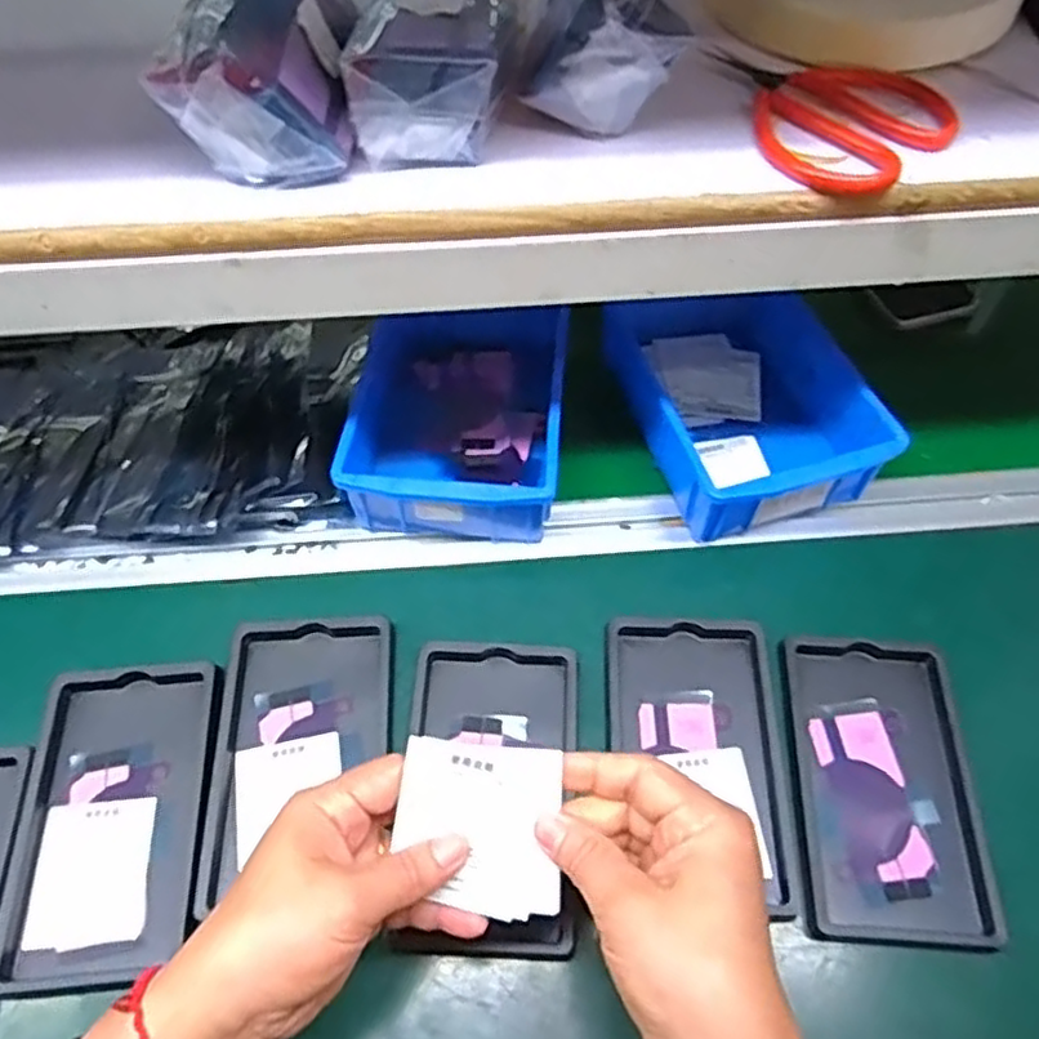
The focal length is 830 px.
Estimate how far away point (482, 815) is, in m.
0.34
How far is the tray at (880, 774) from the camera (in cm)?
45.1
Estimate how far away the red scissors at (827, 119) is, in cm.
39.2
